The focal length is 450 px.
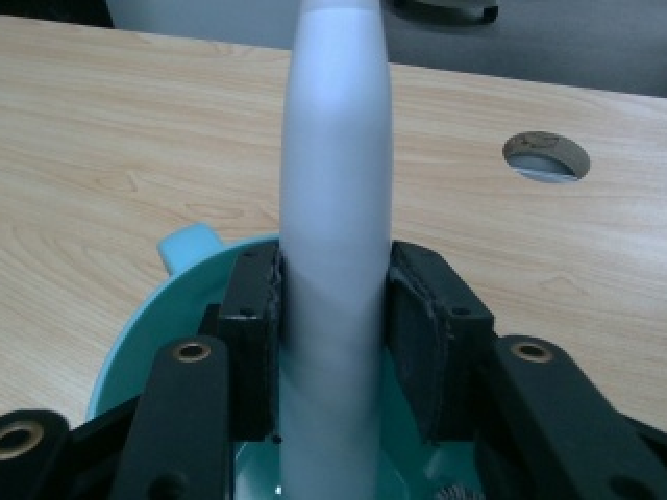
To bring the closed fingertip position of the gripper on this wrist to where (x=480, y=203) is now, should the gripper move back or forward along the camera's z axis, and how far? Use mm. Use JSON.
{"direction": "forward", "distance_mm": 150}

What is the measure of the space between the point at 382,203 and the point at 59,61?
0.410 metres

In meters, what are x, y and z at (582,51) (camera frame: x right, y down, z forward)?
(0.752, -0.605, 1.433)

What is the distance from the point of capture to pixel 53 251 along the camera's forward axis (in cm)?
24.2

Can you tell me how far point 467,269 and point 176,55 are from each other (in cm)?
30.5

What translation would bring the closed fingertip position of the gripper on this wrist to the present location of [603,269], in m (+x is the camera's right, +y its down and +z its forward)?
(0.132, 0.001, 0.120)

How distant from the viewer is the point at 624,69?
136.3cm

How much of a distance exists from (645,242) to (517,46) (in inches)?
55.99

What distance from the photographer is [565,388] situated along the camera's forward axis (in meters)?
0.063

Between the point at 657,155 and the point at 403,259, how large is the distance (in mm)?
267

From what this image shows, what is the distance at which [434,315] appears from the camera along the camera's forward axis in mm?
77

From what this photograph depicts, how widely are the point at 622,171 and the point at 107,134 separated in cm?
33.2

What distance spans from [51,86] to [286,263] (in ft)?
1.201

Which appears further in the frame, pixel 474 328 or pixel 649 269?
pixel 649 269

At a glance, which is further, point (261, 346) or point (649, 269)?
point (649, 269)

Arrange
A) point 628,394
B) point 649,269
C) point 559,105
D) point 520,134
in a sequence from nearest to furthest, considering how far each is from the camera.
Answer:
point 628,394
point 649,269
point 520,134
point 559,105

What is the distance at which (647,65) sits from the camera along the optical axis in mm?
1372

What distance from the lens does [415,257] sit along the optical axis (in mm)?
96

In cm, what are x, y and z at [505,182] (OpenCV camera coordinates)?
(10.0, -3.9, 27.3)

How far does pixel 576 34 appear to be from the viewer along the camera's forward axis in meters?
1.495

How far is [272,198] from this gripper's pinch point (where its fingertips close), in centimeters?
16.2

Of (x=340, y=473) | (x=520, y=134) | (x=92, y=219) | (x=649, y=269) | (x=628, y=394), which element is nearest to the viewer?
(x=340, y=473)

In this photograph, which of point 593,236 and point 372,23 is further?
point 593,236

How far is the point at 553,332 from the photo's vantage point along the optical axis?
0.211m

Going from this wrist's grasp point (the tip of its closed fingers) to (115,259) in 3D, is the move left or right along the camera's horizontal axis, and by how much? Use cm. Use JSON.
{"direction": "left", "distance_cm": 11.9}

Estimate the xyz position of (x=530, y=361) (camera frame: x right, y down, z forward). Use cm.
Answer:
(2.9, 1.7, 7.0)

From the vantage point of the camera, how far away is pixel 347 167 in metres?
0.088
